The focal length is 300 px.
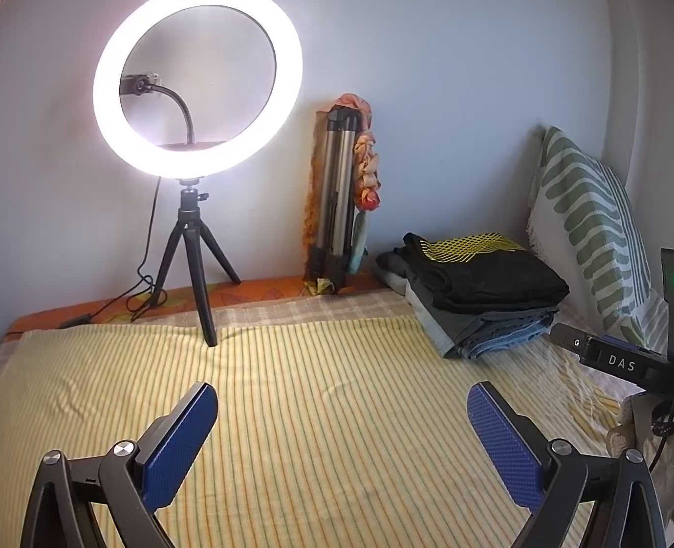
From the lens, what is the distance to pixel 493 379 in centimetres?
34.1

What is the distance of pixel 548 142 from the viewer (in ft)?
1.937

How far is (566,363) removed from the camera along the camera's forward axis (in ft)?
1.233

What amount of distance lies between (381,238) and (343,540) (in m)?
0.509

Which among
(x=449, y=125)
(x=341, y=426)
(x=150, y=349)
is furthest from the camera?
(x=449, y=125)

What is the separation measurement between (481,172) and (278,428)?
25.22 inches

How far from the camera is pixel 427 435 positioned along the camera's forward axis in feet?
0.880

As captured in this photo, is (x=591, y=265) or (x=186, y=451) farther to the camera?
(x=591, y=265)

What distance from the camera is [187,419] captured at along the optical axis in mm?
75

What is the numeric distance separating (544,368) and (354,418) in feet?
1.029

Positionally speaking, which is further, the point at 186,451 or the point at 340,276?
the point at 340,276

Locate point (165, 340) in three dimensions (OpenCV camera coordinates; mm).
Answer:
(-232, 85, 350)

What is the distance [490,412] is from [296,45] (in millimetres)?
408

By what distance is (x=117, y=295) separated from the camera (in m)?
0.436

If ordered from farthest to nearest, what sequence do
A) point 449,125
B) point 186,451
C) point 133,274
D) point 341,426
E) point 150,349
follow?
point 449,125 → point 133,274 → point 150,349 → point 341,426 → point 186,451

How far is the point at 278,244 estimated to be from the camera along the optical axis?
0.516 meters

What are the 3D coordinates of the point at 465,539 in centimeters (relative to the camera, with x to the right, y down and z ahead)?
(11.0, 22.5, 16.2)

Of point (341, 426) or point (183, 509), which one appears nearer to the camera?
point (183, 509)

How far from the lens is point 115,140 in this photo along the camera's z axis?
0.820 feet

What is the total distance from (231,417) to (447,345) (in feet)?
0.928

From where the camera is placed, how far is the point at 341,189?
0.438 meters

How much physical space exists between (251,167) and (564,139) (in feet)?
2.448

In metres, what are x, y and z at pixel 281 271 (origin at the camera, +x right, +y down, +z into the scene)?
(-0.102, -0.005, 0.540)
